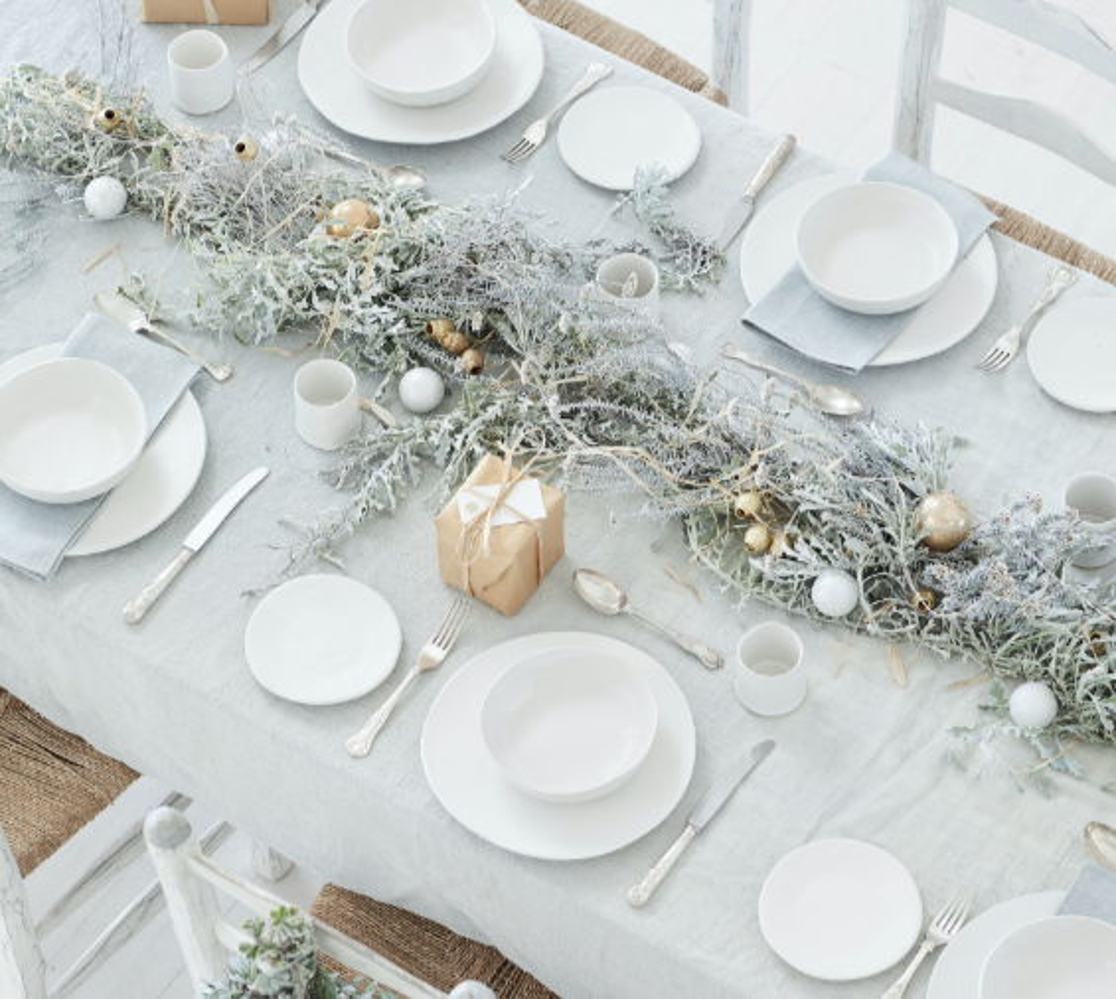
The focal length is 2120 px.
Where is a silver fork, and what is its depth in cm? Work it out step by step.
Location: (419, 666)
Edges: (350, 755), (467, 603)
Apparent size = √((467 − 350)² + (755 − 603)²) = 192 px
Physical size ≈ 19.8 cm
Depth = focal length × physical size / apparent size = 2120 × 19.8 / 192 = 218.6 cm
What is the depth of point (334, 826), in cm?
222.0
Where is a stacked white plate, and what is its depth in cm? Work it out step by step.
Location: (534, 741)
Edges: (423, 747), (694, 745)
Apparent size = √((694 − 423)² + (747 − 745)²) = 271 px
Physical size ≈ 27.0 cm
Depth = focal length × physical size / apparent size = 2120 × 27.0 / 271 = 211.2 cm
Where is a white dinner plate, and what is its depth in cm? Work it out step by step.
Location: (532, 814)
Edges: (423, 751), (690, 776)
Apparent size = √((690 − 423)² + (776 − 751)²) = 268 px
Physical size ≈ 26.5 cm
Depth = focal length × physical size / apparent size = 2120 × 26.5 / 268 = 209.6 cm
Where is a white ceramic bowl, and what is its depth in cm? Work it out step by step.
Location: (569, 723)
Edges: (480, 731), (656, 715)
Apparent size = √((656 − 480)² + (731 − 715)²) = 177 px
Physical size ≈ 17.8 cm
Depth = focal length × physical size / apparent size = 2120 × 17.8 / 177 = 213.2 cm
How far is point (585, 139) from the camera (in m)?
2.625
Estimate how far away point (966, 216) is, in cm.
251.1
